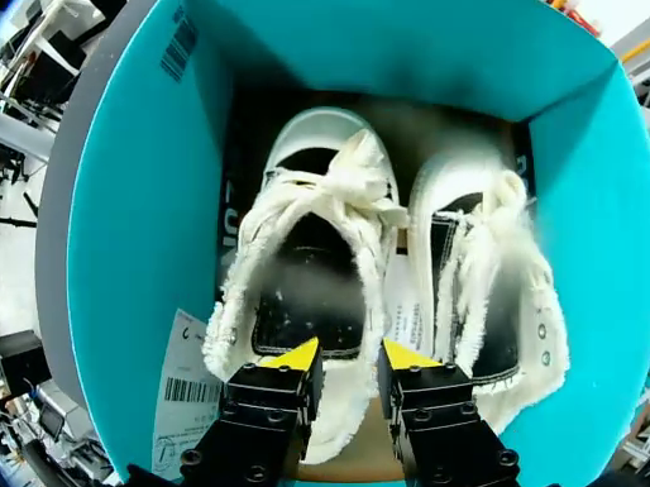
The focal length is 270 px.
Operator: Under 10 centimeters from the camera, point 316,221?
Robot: No
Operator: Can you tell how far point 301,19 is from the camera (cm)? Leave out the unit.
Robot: 12.2
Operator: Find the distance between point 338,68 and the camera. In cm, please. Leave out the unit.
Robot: 17.5
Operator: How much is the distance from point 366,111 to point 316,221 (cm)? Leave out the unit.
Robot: 12.2
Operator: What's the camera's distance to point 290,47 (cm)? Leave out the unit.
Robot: 15.1
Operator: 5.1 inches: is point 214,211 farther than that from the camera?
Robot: Yes
